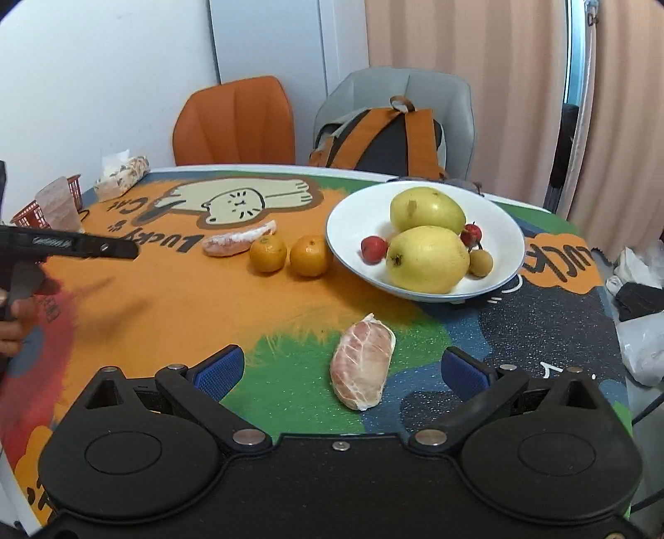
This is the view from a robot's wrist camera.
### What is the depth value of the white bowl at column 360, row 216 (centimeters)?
The depth is 34.6 cm.

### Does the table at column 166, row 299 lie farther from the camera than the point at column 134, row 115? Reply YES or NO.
NO

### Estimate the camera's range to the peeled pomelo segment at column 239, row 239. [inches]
I'd say 13.3 in.

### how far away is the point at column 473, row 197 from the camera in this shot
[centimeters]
Estimated at 34.4 cm.

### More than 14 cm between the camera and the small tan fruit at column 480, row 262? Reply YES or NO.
YES

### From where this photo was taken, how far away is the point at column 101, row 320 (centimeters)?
Estimated at 27.6 cm.

